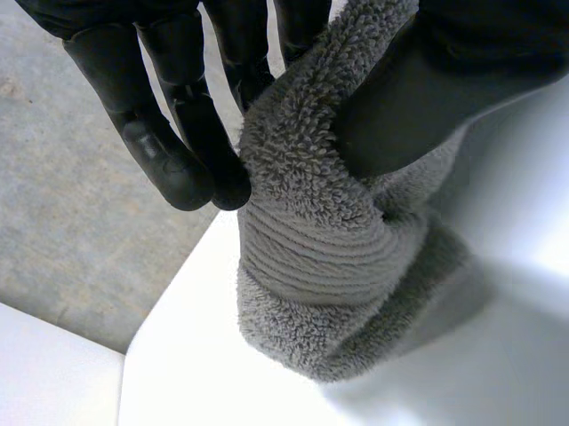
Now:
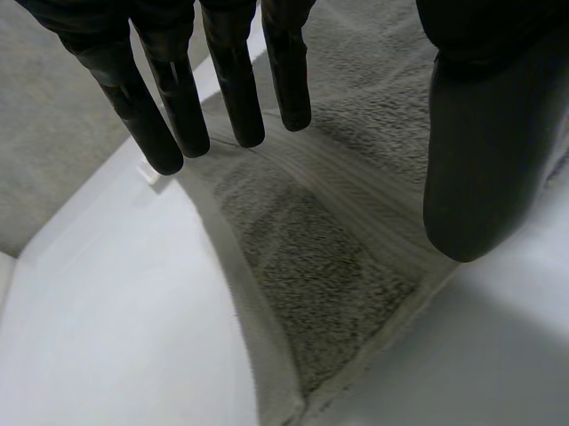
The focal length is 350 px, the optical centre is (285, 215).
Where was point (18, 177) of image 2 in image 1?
[120, 283]
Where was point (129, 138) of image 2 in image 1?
hidden
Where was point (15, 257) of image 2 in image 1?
[124, 354]
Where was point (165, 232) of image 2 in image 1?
[250, 350]
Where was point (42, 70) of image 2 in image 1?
[132, 190]
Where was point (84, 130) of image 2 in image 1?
[169, 232]
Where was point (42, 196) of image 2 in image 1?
[140, 295]
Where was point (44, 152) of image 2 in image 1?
[139, 257]
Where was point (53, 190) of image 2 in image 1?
[149, 288]
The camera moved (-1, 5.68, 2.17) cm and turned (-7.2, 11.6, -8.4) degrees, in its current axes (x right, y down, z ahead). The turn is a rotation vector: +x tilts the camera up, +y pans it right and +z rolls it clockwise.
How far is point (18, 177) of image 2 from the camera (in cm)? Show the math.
Match in image 1: (120, 283)
Lens distortion: small
With the camera's turn undone = (120, 283) rotated by (7.2, -11.6, 8.4) degrees = (20, 211)
Disparity in y = 211 − 177 = 34 px
Pixels from centre = 211 − 215 = -4 px
Depth = (focal length × move down − pixels from centre × move ahead) / disparity = (350 × 5.68 − (-4) × 2.17) / 34 = (1988 − (-8.68)) / 34 = 1996.68 / 34 = 58.7 cm
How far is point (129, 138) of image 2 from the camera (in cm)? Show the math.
Match in image 1: hidden, so can't triangulate
Estimated depth ≈ 64.5 cm
